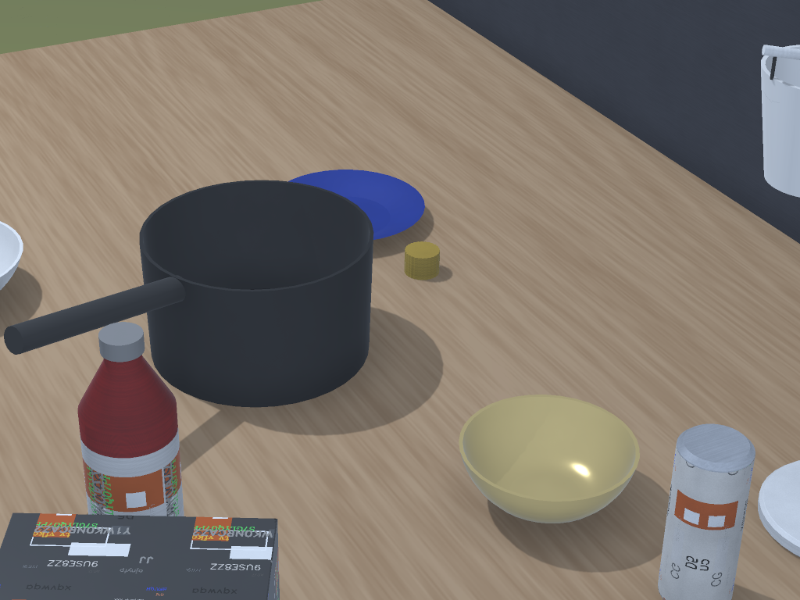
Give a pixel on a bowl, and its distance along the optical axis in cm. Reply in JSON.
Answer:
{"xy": [548, 456], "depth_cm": 126.9}

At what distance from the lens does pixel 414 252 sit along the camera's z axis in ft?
4.991

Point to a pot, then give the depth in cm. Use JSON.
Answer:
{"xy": [242, 325], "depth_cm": 129.2}

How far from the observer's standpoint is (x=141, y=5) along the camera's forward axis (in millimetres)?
4153

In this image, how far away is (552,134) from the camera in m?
1.814

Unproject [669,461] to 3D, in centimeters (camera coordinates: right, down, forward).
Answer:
(21.7, 13.0, 128.1)

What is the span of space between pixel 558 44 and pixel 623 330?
0.571 metres

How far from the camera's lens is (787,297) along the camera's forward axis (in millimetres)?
1508

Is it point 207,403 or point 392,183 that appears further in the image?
point 392,183

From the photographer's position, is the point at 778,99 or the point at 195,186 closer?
the point at 778,99

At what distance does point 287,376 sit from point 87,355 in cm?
19.8

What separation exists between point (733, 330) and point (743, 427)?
154 mm

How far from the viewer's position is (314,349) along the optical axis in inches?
52.07

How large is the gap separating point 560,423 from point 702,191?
513mm

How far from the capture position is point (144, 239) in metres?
1.364

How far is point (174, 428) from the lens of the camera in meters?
1.098

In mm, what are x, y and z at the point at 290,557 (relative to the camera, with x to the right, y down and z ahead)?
(-81, 190, 1171)

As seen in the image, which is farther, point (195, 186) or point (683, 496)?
point (195, 186)

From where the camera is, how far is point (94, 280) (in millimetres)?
1514
